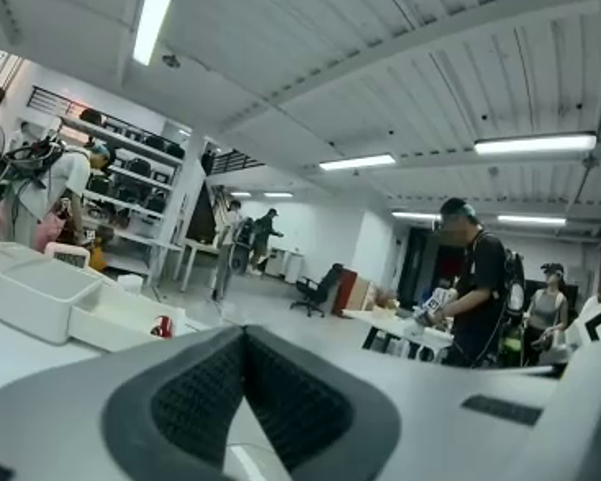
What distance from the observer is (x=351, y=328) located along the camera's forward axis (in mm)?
4448

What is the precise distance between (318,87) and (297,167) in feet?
9.23

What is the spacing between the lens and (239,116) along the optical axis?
11.184 feet

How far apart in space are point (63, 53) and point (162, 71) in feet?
5.42

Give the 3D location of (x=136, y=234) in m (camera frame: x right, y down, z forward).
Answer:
(-2.211, -0.029, 2.883)

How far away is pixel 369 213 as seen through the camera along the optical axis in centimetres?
542.4

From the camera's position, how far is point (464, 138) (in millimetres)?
2776

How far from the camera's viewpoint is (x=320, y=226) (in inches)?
228.55

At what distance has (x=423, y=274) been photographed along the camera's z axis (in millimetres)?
6539

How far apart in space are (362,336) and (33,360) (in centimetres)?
436.3

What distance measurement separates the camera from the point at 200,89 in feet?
9.28

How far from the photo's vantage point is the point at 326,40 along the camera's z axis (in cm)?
178.9

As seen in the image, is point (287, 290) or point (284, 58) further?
point (287, 290)

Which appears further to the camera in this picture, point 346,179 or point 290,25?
point 346,179

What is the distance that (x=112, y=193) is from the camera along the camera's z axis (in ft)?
8.52

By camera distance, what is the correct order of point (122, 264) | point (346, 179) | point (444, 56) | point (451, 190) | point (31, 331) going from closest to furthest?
point (31, 331) → point (444, 56) → point (122, 264) → point (451, 190) → point (346, 179)

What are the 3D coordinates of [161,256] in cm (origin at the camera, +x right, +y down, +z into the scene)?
(-200.8, 27.4, 323.2)

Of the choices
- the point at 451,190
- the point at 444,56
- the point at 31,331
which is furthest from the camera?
the point at 451,190

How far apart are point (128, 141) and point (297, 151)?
9.590 feet

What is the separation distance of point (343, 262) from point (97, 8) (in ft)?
18.81

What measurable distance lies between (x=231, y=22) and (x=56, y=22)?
228.3 centimetres

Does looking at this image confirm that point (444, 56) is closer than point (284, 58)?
Yes

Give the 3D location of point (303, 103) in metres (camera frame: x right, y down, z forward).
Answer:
(0.099, -1.725, 2.875)
